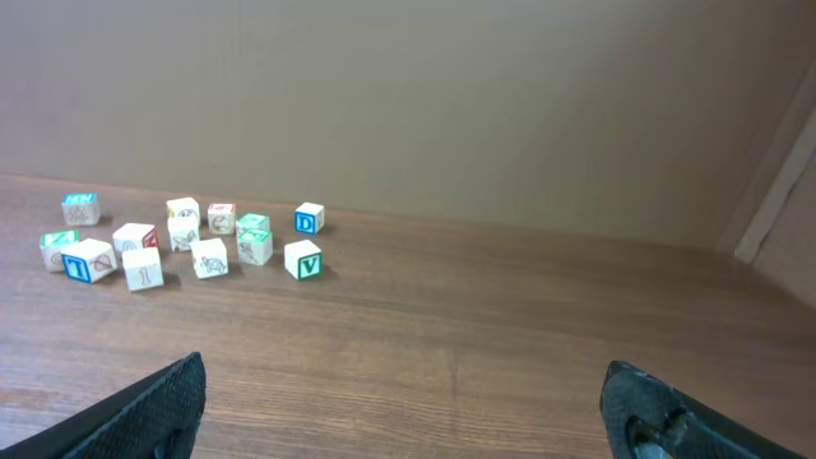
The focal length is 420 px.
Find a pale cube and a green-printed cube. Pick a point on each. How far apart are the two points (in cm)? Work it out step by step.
Pale cube: pixel (301, 253), depth: about 44.4 cm
Green-printed cube: pixel (256, 240), depth: about 45.2 cm
Offset across the image: about 5.3 cm
Depth offset = 45.2 - 44.4 = 0.8 cm
Distance = sqrt(offset across the image^2 + depth offset^2) = sqrt(5.3^2 + 0.8^2) = 5.4 cm
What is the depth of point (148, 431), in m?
0.075
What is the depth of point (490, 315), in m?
0.428
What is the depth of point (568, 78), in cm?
54.6
